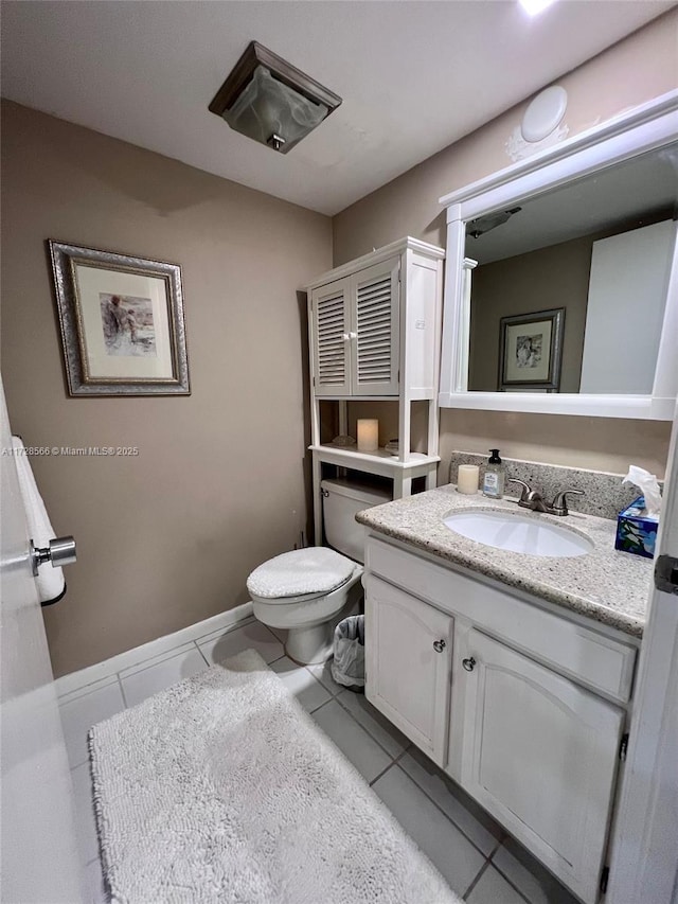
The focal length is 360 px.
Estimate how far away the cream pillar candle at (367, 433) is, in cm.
179.9
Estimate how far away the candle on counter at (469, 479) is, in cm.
140.8
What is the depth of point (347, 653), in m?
1.48
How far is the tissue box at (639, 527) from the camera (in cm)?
90.9
